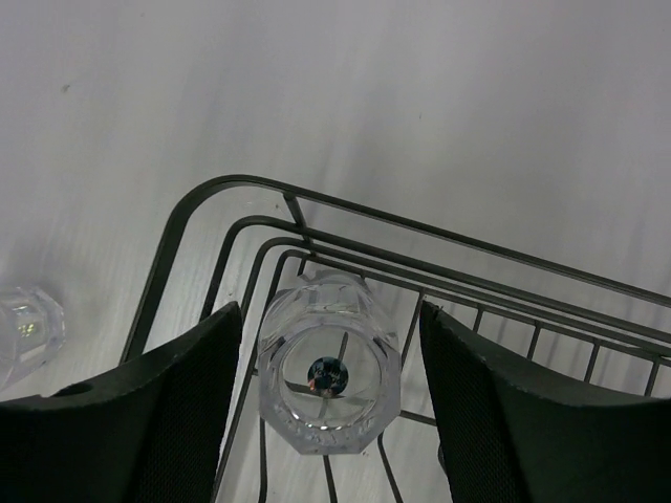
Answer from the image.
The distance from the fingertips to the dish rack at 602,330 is 17 centimeters.
